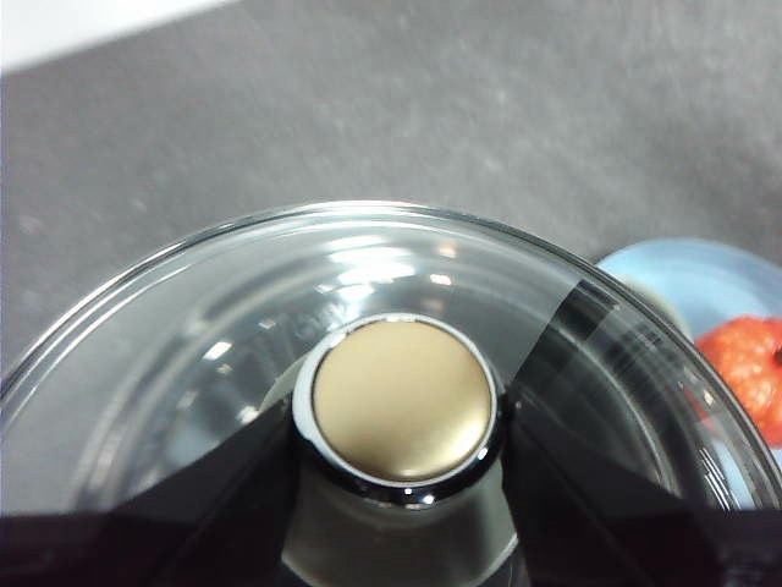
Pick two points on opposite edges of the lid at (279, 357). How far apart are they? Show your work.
True size ≈ 20.2 cm
Edges: (25, 359), (698, 354)
Apparent size = √((698 - 25)² + (359 - 354)²) = 673 px
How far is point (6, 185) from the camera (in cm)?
45.0
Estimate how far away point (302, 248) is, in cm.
20.0
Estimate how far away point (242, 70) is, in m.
0.527
